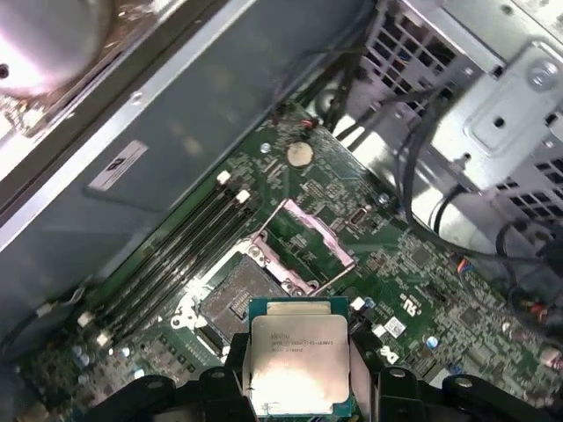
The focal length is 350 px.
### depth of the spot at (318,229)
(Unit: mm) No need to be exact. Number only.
272

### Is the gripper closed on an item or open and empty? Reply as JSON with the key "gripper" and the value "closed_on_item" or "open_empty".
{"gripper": "closed_on_item"}

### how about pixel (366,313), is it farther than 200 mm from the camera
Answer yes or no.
yes

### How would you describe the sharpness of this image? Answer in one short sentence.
The image is somewhat soft, with fine details and small print hard to make out.

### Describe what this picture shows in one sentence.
A black gripper holds a processor chip above a green circuit board inside a metal computer case.

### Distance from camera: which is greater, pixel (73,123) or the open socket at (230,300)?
open socket at (230,300)

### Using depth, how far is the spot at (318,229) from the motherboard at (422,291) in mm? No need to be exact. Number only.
93

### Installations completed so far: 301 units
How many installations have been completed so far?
301 units

